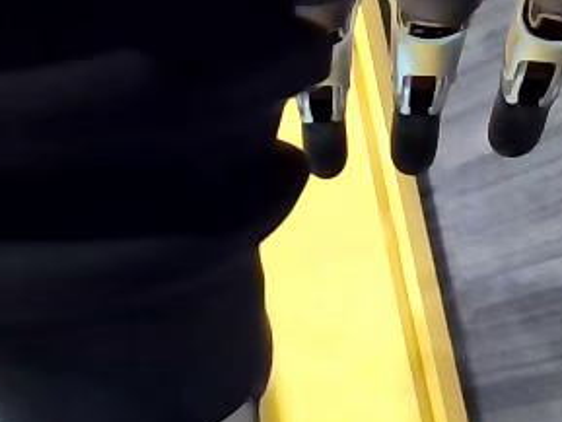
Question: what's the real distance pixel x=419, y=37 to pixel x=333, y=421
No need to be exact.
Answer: ~391 mm.

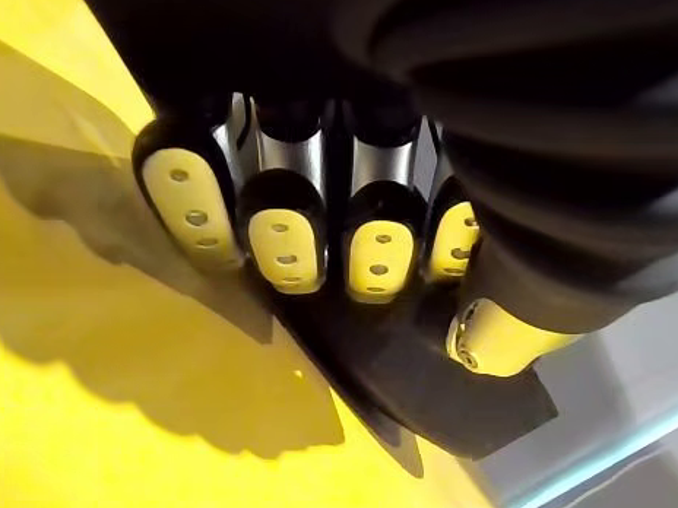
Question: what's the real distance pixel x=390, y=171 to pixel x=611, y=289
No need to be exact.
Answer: ~46 mm.

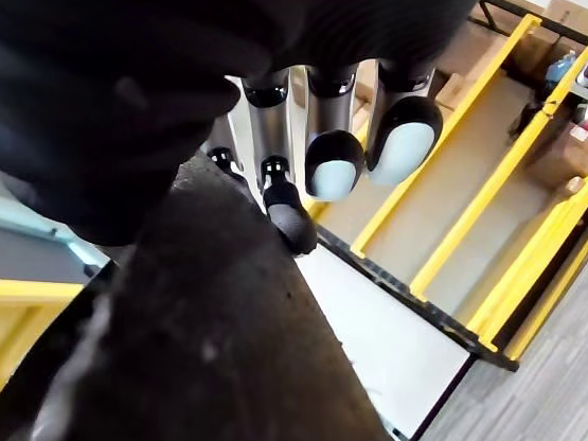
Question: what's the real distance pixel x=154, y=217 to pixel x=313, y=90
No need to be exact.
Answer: ~82 mm.

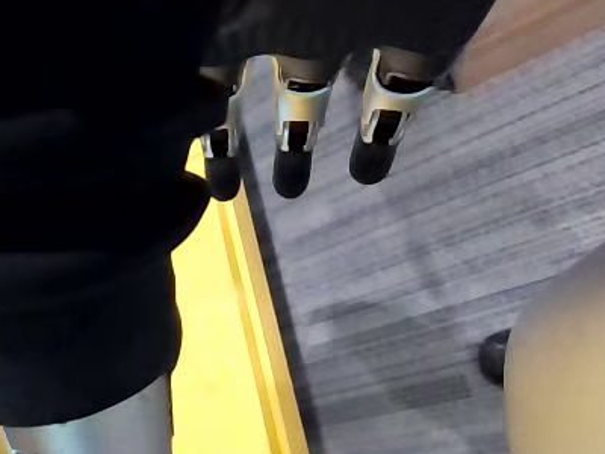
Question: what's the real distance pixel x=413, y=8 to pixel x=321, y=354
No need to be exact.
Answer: ~609 mm.

